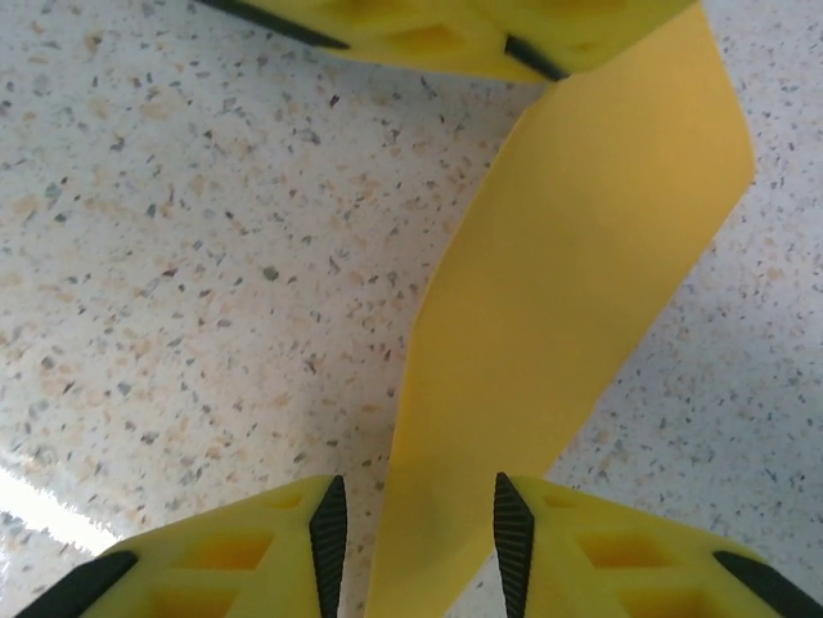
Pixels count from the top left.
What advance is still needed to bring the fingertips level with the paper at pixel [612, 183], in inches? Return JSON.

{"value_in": 3.2}

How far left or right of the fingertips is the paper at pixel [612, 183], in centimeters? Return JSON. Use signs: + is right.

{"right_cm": 5.7}

